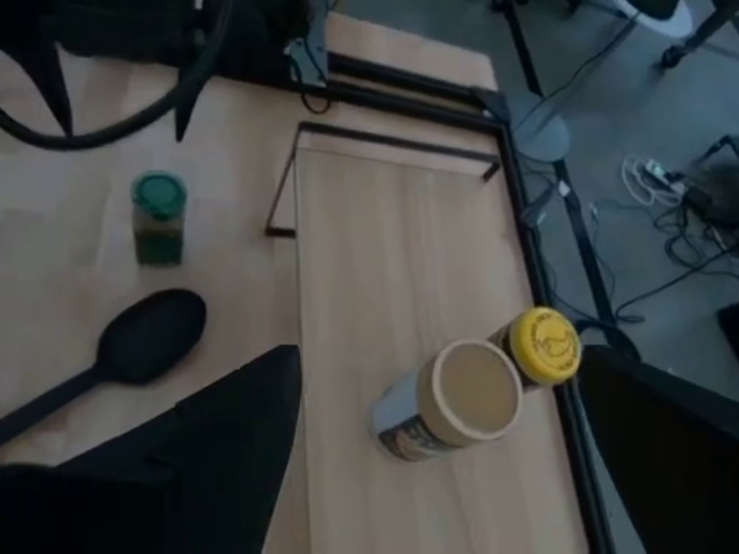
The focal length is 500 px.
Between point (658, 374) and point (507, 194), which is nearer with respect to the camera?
point (658, 374)

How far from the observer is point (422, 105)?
0.74m

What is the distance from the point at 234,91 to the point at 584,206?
1.68m

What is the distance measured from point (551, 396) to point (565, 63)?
2248 millimetres

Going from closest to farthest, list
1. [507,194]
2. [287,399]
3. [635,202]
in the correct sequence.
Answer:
[287,399], [507,194], [635,202]

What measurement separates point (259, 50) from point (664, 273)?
1.89m

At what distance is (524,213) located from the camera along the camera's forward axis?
70.9 cm

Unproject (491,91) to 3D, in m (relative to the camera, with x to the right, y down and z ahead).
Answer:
(0.200, -0.302, 0.808)

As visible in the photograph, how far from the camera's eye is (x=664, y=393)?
77 mm

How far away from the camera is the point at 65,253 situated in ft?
1.63

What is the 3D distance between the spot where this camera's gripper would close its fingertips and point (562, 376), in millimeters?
235

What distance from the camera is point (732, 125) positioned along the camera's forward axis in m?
2.69

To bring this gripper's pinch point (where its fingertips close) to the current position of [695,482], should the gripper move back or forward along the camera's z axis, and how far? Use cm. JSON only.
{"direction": "back", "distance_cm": 3.9}

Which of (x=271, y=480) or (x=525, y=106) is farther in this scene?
(x=525, y=106)

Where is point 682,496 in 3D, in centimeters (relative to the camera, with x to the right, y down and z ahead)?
(4.7, 3.3, 7.2)

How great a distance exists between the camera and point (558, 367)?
0.31 metres

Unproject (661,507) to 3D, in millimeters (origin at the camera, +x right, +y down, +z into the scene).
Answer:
(46, 37, 77)

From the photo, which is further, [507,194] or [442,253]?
[507,194]

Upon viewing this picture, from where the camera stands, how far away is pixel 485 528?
36.4 centimetres

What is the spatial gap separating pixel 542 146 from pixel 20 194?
1885mm

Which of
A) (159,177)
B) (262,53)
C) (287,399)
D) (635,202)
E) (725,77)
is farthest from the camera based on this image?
(725,77)

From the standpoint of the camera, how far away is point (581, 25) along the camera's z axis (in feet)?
8.54

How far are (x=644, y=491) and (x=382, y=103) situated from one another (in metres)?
0.70

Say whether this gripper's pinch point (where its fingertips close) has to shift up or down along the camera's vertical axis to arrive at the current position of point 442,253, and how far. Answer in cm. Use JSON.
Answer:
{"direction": "up", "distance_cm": 4.1}

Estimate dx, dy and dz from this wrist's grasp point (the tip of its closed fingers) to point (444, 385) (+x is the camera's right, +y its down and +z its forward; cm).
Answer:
(2.7, 4.3, 17.5)

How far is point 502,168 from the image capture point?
2.492 ft

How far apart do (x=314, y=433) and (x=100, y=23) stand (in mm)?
277
